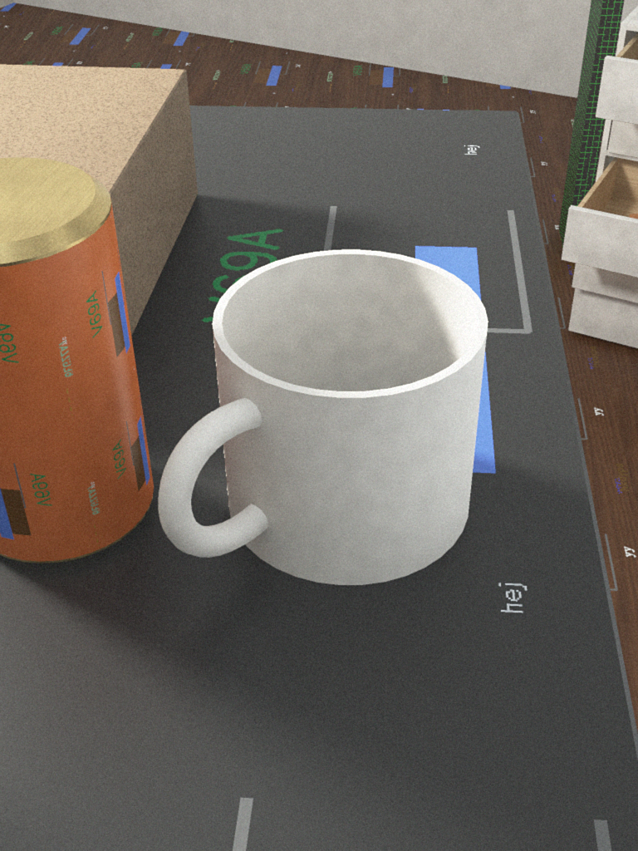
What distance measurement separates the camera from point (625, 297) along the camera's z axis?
1.89 metres

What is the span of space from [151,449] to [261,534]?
0.08m

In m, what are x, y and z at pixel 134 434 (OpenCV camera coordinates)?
(-0.062, 0.003, 0.349)

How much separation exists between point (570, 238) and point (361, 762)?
1.58 meters

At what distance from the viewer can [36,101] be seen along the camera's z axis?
0.50 metres

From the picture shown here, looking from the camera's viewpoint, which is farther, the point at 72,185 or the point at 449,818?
the point at 72,185

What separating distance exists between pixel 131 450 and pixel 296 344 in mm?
76

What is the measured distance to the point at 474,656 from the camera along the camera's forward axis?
323 mm

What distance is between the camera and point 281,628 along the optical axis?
1.093 feet

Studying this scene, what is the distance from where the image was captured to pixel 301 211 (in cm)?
56.4

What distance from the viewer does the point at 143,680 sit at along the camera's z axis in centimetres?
31.8

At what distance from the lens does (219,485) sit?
388mm

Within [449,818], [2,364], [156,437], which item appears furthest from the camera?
[156,437]

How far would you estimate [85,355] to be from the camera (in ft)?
1.02

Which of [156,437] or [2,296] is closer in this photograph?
[2,296]

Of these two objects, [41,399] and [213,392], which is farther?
[213,392]

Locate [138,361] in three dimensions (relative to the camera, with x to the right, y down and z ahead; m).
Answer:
(-0.079, -0.028, 0.453)

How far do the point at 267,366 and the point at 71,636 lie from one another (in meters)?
0.12

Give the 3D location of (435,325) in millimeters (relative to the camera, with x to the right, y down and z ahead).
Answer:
(41, -35, 367)

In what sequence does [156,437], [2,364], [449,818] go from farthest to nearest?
1. [156,437]
2. [2,364]
3. [449,818]

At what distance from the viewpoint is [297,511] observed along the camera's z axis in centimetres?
33.2

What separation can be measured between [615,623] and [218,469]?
154 mm

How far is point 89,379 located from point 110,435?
25mm
